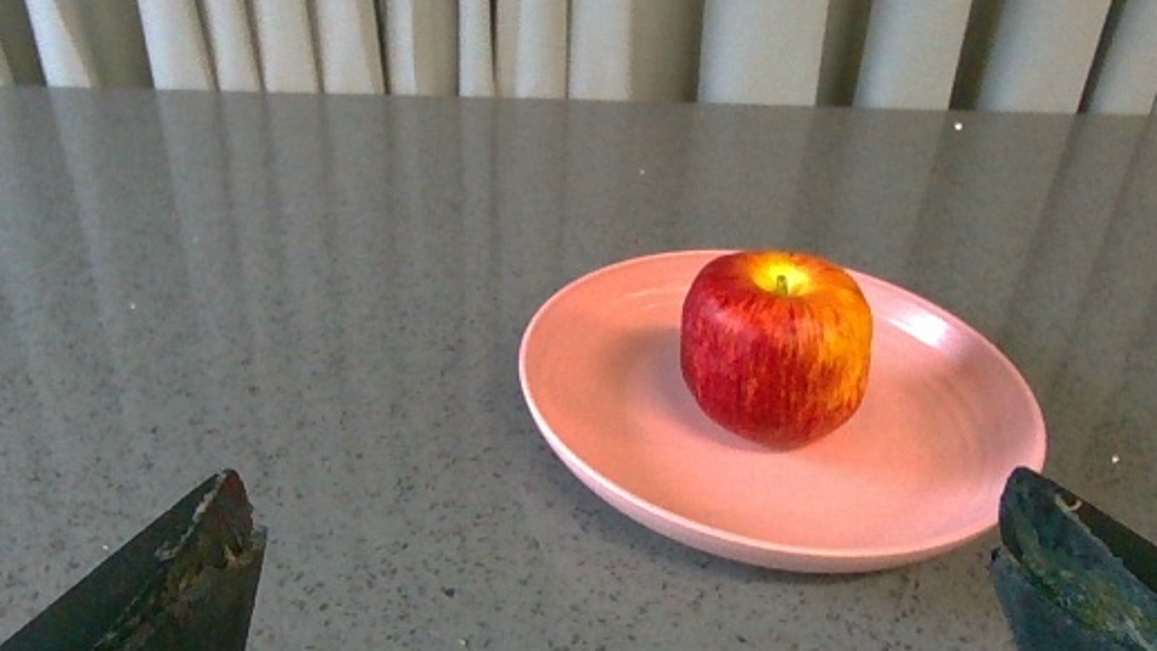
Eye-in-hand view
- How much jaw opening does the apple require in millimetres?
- approximately 67 millimeters
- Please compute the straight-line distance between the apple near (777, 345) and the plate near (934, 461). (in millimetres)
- approximately 81 millimeters
